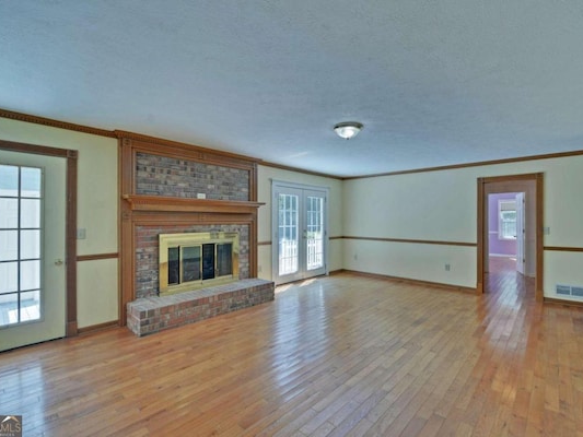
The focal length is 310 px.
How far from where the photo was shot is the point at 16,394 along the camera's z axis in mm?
2495

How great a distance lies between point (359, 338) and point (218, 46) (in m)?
3.11

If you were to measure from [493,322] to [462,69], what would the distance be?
3.29 metres

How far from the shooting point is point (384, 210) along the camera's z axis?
682 centimetres

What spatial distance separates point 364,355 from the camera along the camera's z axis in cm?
301

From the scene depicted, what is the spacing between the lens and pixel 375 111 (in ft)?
9.85

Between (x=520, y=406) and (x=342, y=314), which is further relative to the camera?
(x=342, y=314)

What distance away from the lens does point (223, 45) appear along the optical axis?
1941 mm

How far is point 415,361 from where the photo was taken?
287cm

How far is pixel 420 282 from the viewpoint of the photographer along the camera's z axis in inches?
244

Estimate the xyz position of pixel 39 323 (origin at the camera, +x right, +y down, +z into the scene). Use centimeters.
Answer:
(-272, 115, 349)

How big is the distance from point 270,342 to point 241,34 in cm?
289

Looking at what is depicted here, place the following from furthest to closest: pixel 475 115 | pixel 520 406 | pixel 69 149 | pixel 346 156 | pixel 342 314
pixel 346 156
pixel 342 314
pixel 69 149
pixel 475 115
pixel 520 406

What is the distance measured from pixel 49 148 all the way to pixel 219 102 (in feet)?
6.93

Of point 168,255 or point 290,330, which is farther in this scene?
point 168,255

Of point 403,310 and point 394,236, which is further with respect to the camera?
point 394,236

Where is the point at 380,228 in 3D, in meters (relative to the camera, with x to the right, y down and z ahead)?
(2.04, 0.24, 6.92)

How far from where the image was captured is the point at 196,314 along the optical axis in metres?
4.10

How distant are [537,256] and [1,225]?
7.10 m

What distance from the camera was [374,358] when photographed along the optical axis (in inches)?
116

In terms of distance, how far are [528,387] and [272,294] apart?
11.3ft

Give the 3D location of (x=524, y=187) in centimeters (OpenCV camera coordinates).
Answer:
(528, -71, 668)

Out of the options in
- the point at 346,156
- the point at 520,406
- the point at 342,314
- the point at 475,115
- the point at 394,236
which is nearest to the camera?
the point at 520,406
